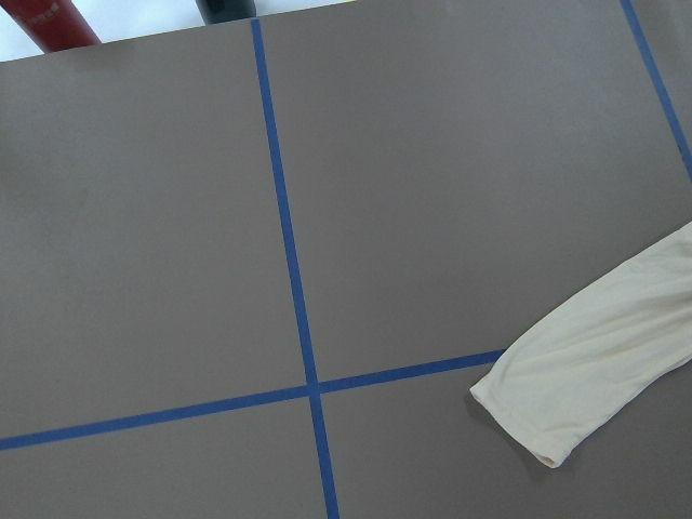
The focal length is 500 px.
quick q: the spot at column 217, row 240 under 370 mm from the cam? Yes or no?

No

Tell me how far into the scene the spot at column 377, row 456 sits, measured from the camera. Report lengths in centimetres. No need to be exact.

42 cm

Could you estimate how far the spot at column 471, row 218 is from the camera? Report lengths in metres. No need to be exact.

0.47 m

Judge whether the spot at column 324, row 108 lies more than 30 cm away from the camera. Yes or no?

Yes

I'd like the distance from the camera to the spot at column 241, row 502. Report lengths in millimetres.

417 mm

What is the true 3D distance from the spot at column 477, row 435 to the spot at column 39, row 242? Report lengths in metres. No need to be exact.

0.43 m

